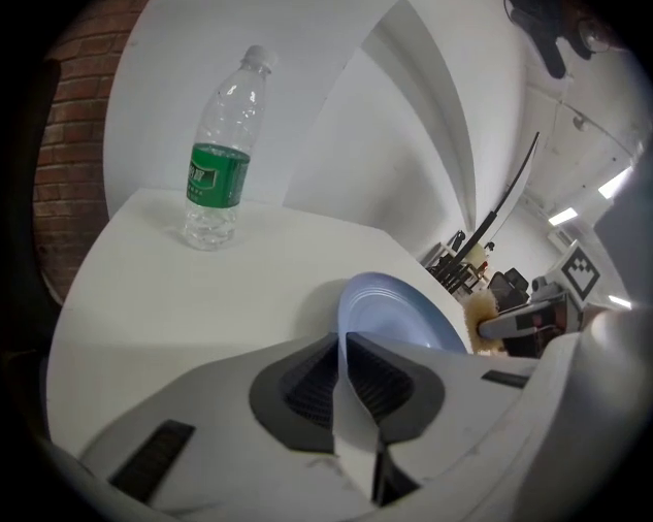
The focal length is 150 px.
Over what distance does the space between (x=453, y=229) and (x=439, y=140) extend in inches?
76.15

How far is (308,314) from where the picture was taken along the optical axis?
19.2 cm

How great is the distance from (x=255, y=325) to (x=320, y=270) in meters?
0.15

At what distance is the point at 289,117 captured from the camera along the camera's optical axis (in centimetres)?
24.5

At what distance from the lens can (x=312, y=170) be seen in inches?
21.15

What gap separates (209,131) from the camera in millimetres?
105

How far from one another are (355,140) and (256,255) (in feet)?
1.96

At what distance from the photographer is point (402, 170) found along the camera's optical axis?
0.76 meters

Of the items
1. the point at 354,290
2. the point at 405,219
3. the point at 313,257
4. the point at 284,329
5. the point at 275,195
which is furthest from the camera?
the point at 405,219

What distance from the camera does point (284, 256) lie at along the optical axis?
260mm

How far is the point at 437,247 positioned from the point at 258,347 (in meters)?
2.80

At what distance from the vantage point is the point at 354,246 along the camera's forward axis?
0.42m

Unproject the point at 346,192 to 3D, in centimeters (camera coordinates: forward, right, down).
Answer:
(68.4, 9.0, -32.1)

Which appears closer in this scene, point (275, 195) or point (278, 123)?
point (278, 123)

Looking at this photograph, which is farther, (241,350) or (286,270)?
(286,270)

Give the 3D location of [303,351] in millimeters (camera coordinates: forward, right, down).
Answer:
(85, -14, 54)

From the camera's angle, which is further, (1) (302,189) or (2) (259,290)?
(1) (302,189)

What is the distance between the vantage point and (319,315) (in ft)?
0.65

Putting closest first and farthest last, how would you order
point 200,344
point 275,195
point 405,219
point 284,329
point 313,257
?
point 200,344 < point 284,329 < point 313,257 < point 275,195 < point 405,219

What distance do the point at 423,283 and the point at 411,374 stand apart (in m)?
0.46

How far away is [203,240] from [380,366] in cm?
22.6

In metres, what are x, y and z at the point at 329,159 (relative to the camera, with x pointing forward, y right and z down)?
(0.535, 0.010, -0.392)

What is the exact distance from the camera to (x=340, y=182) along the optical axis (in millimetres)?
632
